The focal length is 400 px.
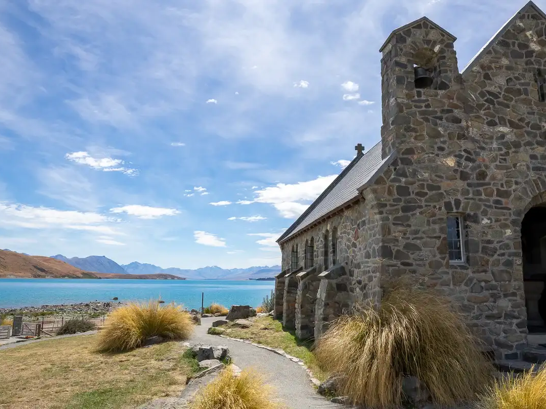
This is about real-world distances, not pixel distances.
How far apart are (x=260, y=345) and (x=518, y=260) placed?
8.74m

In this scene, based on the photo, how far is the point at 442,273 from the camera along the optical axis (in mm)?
10214

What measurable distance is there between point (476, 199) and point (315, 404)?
6965mm

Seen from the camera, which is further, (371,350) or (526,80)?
(526,80)

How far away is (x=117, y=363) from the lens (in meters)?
11.5

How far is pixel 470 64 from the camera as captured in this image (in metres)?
11.2

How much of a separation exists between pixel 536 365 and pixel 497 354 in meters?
0.99

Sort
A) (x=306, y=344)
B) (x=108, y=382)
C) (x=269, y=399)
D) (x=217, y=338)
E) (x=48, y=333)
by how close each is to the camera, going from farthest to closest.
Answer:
1. (x=48, y=333)
2. (x=217, y=338)
3. (x=306, y=344)
4. (x=108, y=382)
5. (x=269, y=399)

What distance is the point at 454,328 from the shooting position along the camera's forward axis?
7.99 meters

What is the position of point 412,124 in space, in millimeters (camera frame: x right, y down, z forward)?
(3829, -2198, 10765)

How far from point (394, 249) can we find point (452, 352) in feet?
10.2

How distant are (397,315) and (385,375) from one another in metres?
1.38

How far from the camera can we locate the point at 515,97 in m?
11.3

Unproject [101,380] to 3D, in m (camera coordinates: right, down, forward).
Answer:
(-4.12, 4.25, 9.68)

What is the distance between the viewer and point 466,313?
1015 centimetres

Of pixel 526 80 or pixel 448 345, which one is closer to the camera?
pixel 448 345

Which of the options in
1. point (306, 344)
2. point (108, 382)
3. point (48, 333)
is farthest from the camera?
point (48, 333)

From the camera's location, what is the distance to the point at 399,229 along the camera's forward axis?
33.7ft

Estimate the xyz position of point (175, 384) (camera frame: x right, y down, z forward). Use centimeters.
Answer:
(-221, 412, 911)

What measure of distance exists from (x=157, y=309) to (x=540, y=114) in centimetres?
1417

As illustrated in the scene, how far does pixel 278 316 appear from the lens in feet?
70.2

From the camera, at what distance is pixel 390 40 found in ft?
37.3

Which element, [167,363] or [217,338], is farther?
[217,338]
